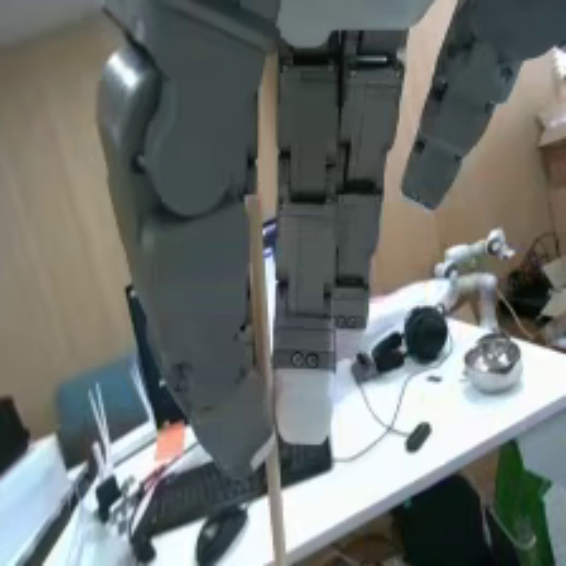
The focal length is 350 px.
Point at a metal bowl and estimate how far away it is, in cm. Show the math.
Position in the image: (493, 367)
Opposite edges: (475, 384), (514, 345)
Size in the image = sqrt((514 - 475)^2 + (384 - 345)^2) = 55 px
Physical size: about 11.7 cm
Distance from the camera = focal length * physical size / size in the image = 350 * 11.7 / 55 = 74.5 cm
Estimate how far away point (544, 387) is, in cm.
66.6
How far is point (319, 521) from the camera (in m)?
0.590
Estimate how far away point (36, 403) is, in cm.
229.8
